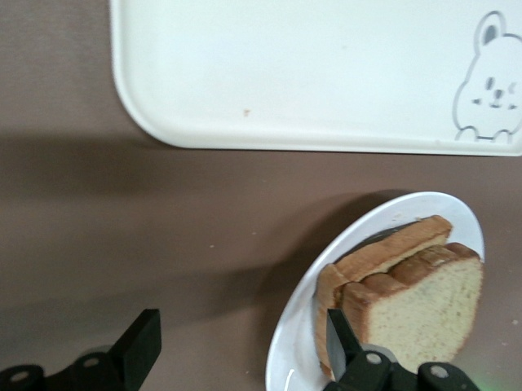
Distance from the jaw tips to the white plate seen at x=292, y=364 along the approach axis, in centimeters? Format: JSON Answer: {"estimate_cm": 7.2}
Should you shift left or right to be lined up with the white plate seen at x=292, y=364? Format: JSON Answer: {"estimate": "right"}
